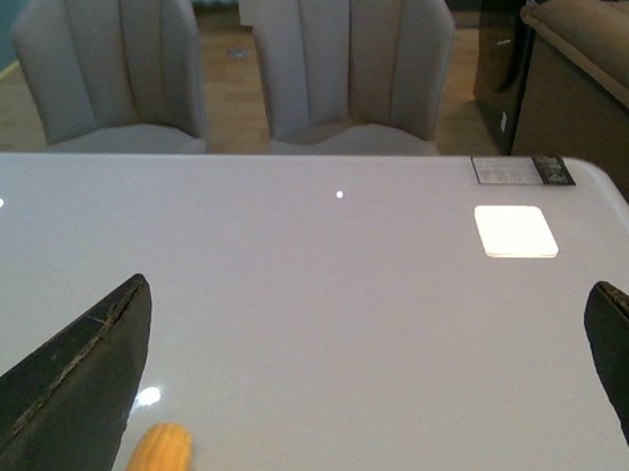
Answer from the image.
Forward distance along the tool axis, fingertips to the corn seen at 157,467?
~143 millimetres.
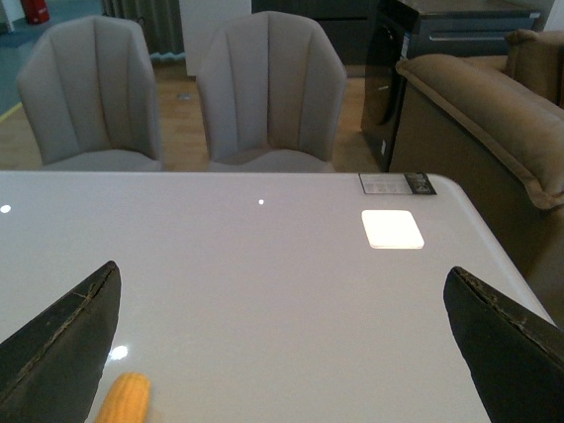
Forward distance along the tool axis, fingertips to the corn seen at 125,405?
~143 millimetres.
